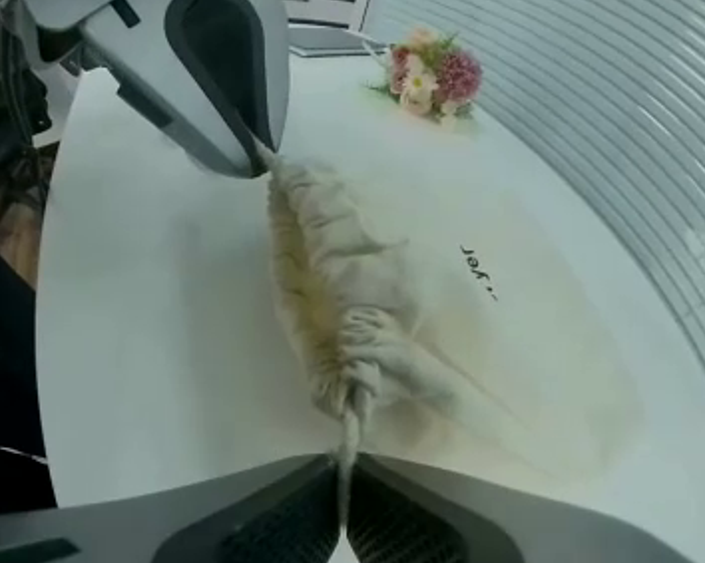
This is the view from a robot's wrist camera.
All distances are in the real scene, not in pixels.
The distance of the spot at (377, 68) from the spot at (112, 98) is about 15.9 inches.
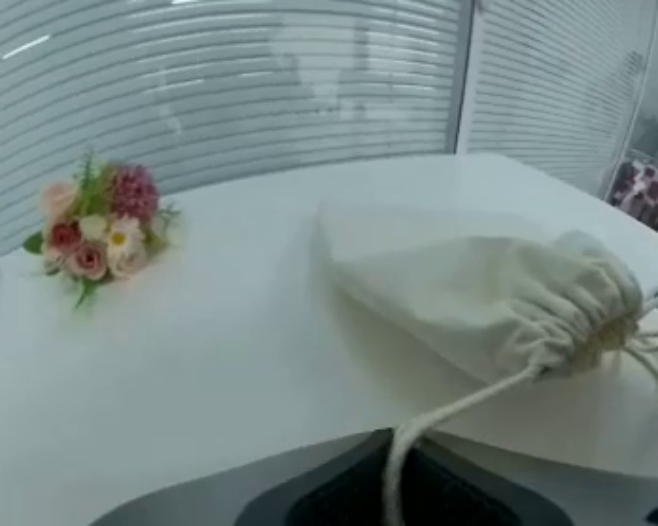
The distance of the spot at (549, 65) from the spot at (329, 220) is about 30.7 inches.
